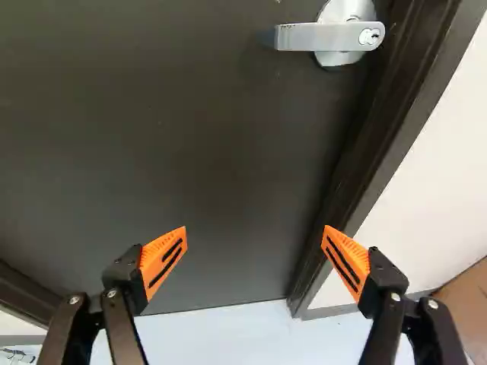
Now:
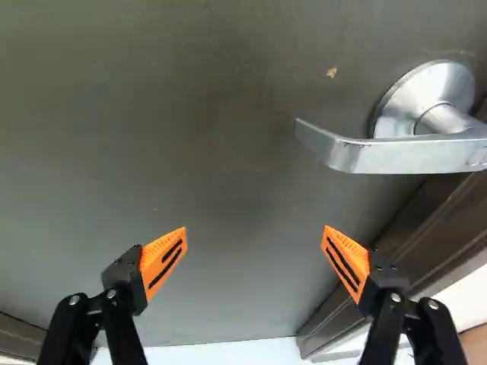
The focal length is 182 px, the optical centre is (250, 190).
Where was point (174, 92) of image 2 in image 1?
[175, 13]
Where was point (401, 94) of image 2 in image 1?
[326, 15]
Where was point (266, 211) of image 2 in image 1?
[246, 129]
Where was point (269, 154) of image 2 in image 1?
[243, 69]
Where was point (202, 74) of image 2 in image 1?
out of view
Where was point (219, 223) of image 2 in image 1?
[209, 142]
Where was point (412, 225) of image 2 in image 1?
[359, 136]
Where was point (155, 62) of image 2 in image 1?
out of view
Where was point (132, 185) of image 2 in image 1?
[141, 98]
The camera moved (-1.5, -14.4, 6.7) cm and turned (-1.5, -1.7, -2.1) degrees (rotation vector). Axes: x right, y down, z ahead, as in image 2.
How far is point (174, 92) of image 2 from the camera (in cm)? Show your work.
In image 1: (175, 13)
Lens distortion: small
With the camera's turn undone = (175, 13) rotated by (1.5, 1.7, 2.1) degrees = (186, 3)
Disparity in y = 3 - 92 = -89 px
Pixels from centre = 3 - 190 = -187 px
Depth = (focal length × move down - pixels from centre × move ahead) / disparity = (182 × (-14.4) - (-187) × 6.7) / (-89) = (-2620.8 - (-1252.9)) / (-89) = -1367.9 / (-89) = 15.4 cm
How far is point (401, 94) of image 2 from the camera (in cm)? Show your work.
In image 1: (326, 15)
Lens distortion: small
With the camera's turn undone = (326, 15) rotated by (1.5, 1.7, 2.1) degrees = (341, 6)
Disparity in y = 6 - 94 = -88 px
Pixels from centre = 6 - 190 = -184 px
Depth = (focal length × move down - pixels from centre × move ahead) / disparity = (182 × (-14.4) - (-184) × 6.7) / (-88) = (-2620.8 - (-1232.8)) / (-88) = -1388 / (-88) = 15.8 cm
